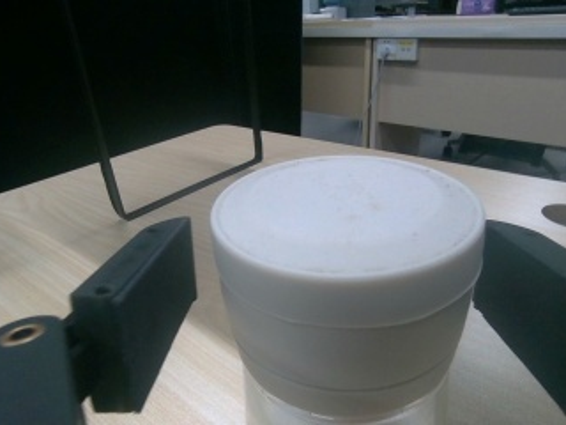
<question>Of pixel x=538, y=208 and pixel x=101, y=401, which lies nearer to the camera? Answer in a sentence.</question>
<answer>Of pixel x=538, y=208 and pixel x=101, y=401, nearest the camera position is pixel x=101, y=401.</answer>
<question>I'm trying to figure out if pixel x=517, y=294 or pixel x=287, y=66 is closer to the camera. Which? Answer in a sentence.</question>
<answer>Comparing pixel x=517, y=294 and pixel x=287, y=66, the smaller distance from the camera belongs to pixel x=517, y=294.</answer>
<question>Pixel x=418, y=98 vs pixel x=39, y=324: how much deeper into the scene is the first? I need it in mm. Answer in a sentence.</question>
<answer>From the camera, pixel x=418, y=98 is more distant than pixel x=39, y=324 by 1362 mm.</answer>
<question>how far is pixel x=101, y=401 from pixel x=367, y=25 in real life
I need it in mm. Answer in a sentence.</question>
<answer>The distance from pixel x=367, y=25 to pixel x=101, y=401 is 1583 mm.</answer>
